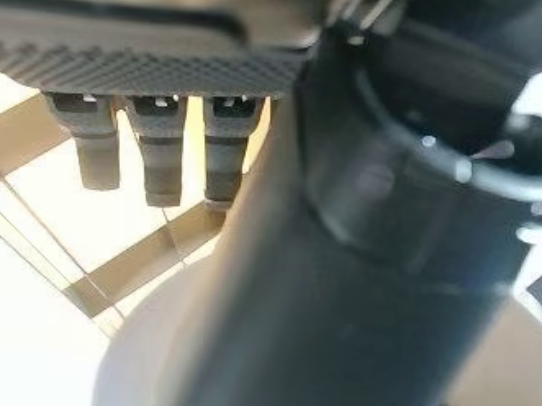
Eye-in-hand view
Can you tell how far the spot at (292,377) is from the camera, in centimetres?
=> The camera is 5.9 cm from the spot at (292,377).
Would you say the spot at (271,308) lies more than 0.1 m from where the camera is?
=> no
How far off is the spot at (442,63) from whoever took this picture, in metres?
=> 0.053 m from the camera.
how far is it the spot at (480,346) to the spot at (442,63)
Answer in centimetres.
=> Close to 13.5 cm.
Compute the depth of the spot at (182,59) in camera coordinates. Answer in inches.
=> The camera is 2.6 in from the spot at (182,59).
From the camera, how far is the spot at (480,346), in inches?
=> Estimated at 6.4 in.
